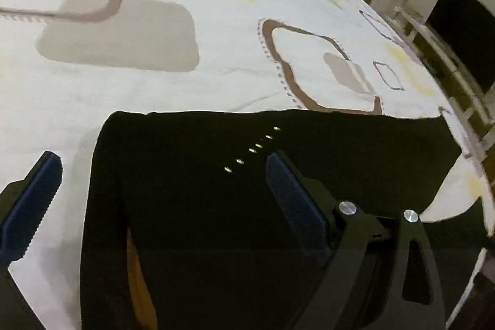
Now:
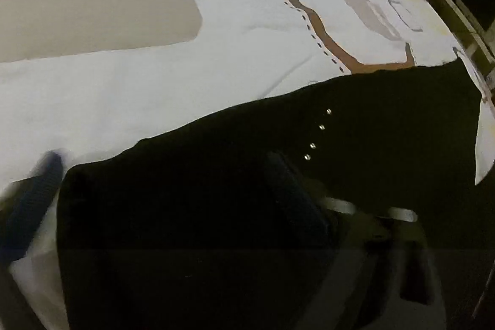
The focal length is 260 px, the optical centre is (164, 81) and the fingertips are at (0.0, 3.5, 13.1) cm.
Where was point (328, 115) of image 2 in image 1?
[276, 131]
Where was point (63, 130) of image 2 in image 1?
[100, 110]
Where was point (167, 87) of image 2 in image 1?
[168, 96]
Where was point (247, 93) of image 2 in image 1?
[219, 108]
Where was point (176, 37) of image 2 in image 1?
[180, 68]
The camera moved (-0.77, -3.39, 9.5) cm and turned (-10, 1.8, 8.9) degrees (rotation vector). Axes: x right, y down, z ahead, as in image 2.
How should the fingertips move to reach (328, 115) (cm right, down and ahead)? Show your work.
Same point in image 1: (276, 131)
Lens distortion: too large to triangulate
Depth: about 14.8 cm
Right of the camera: about 11.0 cm
Down from the camera: about 2.3 cm
Offset = (right, down, depth) - fingertips = (11.0, 2.3, 14.8) - (0.0, 3.5, 13.1) = (11.0, -1.2, 1.7) cm
Is that point where the fingertips would close? no
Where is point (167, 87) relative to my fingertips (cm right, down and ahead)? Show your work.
Same point in image 1: (168, 96)
Lens distortion: small
With the camera's turn undone = (168, 96) rotated by (10, -1.8, -8.9) degrees = (159, 50)
Disparity in y = 50 - 87 = -37 px
Pixels from centre = 50 - 81 = -31 px
Depth = (focal length * move down - pixels from centre * move ahead) / disparity = (260 * (-3.39) - (-31) * 9.5) / (-37) = (-881.4 - (-294.5)) / (-37) = -586.9 / (-37) = 15.9 cm
Right of the camera = (x - centre x) * depth / focal length = (167 - 164) * 15.9 / 260 = 0.2 cm
Down from the camera = (y - centre y) * depth / focal length = (87 - 81) * 15.9 / 260 = 0.4 cm
Offset = (right, down, depth) - fingertips = (0.2, 0.4, 15.9) - (0.0, 3.5, 13.1) = (0.2, -3.1, 2.8) cm
Is that point where the fingertips would close? no
